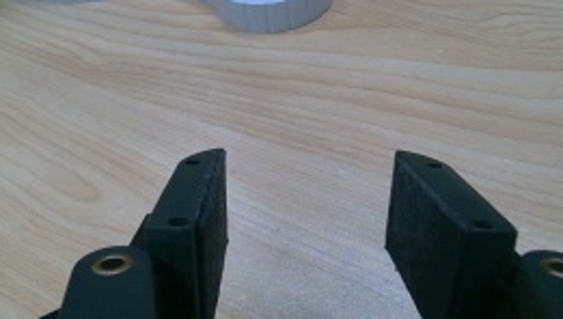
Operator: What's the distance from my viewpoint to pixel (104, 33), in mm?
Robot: 234mm
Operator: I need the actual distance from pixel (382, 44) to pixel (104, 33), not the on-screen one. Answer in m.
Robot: 0.136m
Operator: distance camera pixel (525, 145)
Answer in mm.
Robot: 163mm
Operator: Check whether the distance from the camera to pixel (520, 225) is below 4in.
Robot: No
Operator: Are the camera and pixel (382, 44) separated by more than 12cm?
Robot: Yes
